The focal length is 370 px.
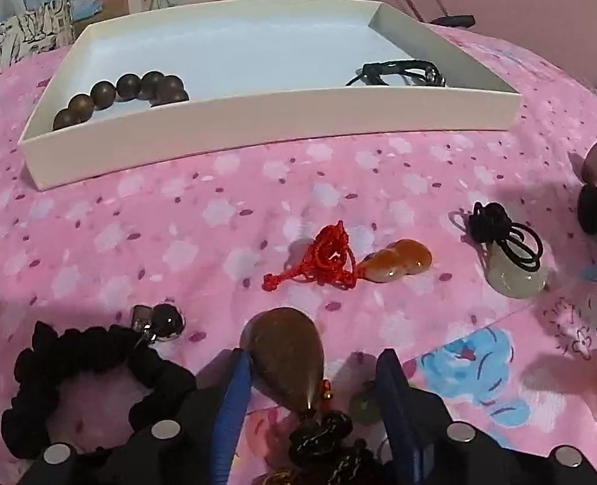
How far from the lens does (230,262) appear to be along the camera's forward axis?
148mm

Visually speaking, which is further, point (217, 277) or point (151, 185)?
point (151, 185)

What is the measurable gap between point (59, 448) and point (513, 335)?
158 mm

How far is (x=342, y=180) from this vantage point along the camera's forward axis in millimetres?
188

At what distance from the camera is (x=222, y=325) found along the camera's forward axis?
0.13 meters

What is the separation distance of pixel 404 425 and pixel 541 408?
0.08m

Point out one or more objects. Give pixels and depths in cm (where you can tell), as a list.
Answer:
- white tray (276, 120): 19.5 cm
- brown teardrop pendant (288, 363): 11.3 cm
- brown bead bracelet (125, 96)
- black scrunchie (94, 387): 10.8 cm
- black cord necklace (403, 72)

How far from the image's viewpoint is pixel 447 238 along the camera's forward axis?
0.542 feet

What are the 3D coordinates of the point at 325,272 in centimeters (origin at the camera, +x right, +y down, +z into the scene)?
(1.0, 1.1, 14.0)

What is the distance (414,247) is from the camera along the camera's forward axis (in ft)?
0.52

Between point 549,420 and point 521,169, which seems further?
point 521,169

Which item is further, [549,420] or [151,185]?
[151,185]

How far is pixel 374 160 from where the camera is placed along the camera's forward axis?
20.3cm

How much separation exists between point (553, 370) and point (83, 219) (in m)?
0.22

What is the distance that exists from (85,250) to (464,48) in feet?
1.37

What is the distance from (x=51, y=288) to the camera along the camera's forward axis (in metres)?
0.13

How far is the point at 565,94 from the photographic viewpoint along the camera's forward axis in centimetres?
33.5

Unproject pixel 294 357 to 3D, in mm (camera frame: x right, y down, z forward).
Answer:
(-1, 36, 114)
